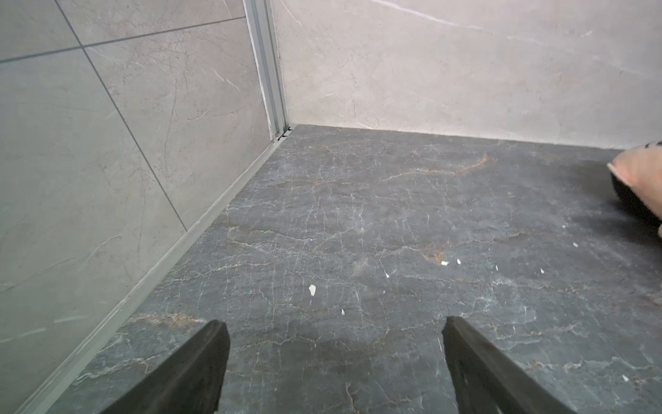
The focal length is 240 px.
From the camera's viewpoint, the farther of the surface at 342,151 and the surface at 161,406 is the surface at 342,151.
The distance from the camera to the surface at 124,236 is 28 centimetres.
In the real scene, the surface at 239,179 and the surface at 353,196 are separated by 25 centimetres, point to point.
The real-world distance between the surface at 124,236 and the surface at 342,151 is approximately 31 centimetres.
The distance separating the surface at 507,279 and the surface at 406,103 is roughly 33 centimetres.
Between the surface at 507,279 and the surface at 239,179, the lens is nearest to the surface at 507,279.
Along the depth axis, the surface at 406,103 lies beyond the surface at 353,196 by 13 centimetres.
